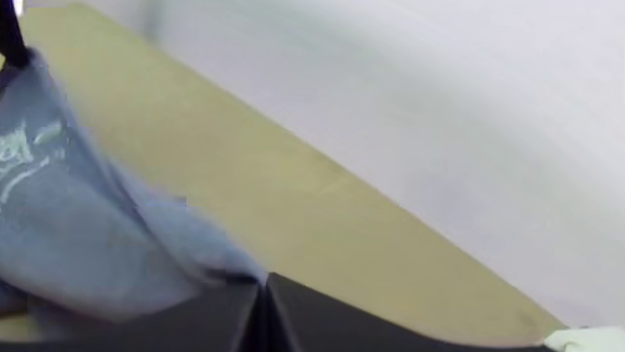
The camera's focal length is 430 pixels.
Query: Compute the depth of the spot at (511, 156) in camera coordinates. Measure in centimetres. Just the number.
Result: 49.8
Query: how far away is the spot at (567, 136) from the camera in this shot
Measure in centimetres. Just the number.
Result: 45.0
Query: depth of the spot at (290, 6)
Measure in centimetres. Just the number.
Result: 57.3
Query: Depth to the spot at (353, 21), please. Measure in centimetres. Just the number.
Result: 53.7
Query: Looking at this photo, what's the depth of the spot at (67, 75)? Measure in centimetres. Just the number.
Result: 49.5
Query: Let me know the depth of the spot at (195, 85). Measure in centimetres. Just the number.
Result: 57.0
